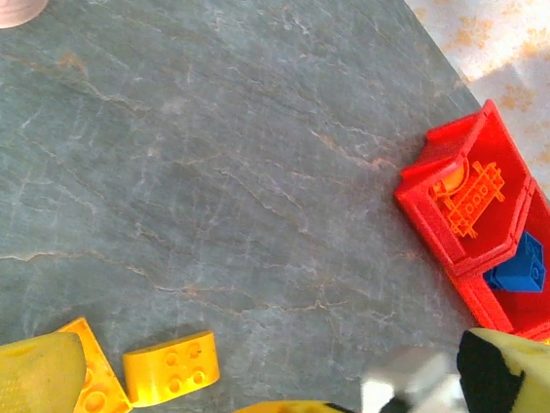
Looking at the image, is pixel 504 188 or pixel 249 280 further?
pixel 504 188

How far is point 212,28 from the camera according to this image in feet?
1.10

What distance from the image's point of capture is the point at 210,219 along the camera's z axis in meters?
0.30

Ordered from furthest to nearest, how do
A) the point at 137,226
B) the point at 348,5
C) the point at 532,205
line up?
the point at 532,205, the point at 348,5, the point at 137,226

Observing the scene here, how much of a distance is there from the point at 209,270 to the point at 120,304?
0.07m

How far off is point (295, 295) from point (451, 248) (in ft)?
0.66

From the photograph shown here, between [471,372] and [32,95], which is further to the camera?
[32,95]

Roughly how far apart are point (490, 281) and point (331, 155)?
0.26 m

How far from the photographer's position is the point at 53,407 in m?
0.08

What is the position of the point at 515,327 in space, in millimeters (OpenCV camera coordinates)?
(289, 146, 465)

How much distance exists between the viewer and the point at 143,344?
25.0 cm

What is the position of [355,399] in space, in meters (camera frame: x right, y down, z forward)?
(0.074, 0.177, 0.350)

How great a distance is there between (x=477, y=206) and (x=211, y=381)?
0.37 metres

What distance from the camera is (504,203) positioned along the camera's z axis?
46.6cm

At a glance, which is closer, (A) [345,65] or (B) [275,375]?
(B) [275,375]

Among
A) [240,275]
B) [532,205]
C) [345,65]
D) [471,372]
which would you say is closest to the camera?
[471,372]

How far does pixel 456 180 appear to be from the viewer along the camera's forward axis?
46.1cm

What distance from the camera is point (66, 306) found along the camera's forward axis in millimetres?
228

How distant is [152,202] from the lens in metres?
0.27

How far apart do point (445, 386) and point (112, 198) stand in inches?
8.70

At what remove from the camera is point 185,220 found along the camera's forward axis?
286mm

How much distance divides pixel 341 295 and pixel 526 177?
305 mm

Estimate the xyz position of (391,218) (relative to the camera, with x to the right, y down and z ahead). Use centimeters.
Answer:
(13.1, 1.4, 43.4)
